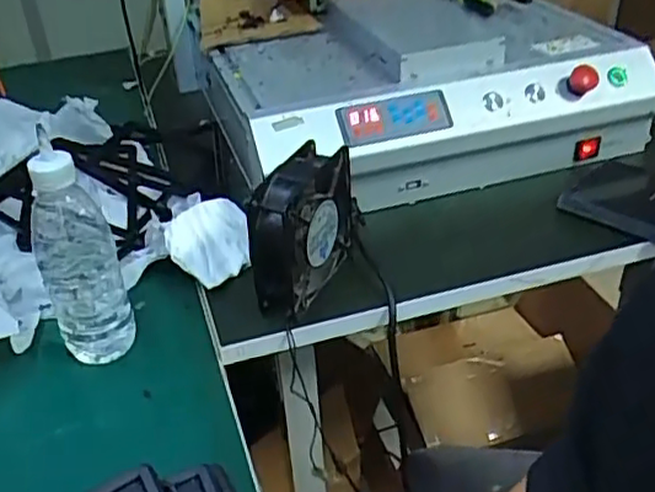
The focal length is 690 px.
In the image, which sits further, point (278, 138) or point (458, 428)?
point (458, 428)

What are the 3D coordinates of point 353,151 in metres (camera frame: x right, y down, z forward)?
(0.025, -0.090, 0.668)

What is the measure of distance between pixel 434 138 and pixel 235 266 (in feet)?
0.766

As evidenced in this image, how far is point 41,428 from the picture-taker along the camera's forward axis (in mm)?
533

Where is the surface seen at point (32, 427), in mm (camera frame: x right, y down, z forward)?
(-230, 141, 531)

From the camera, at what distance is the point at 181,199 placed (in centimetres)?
72.4

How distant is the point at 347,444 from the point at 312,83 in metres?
0.743

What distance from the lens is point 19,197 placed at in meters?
0.693

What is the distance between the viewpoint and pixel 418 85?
27.28 inches

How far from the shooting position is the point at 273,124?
2.171 feet

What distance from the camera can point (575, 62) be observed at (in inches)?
28.77

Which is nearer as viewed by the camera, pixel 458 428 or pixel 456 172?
pixel 456 172

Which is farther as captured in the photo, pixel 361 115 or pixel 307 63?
pixel 307 63

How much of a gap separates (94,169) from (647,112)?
0.595 m

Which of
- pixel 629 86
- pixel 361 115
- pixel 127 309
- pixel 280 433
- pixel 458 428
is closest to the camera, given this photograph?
pixel 127 309

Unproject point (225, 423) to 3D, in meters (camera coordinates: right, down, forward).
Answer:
(-0.081, 0.142, 0.550)

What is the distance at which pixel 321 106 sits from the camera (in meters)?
0.684

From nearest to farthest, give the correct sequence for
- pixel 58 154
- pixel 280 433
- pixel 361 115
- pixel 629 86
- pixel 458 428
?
pixel 58 154
pixel 361 115
pixel 629 86
pixel 280 433
pixel 458 428

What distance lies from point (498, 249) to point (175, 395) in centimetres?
42.4

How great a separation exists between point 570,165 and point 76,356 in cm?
54.4

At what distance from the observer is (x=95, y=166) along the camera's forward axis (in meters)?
0.726

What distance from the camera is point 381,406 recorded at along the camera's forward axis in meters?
1.247

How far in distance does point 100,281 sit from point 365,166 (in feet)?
0.906
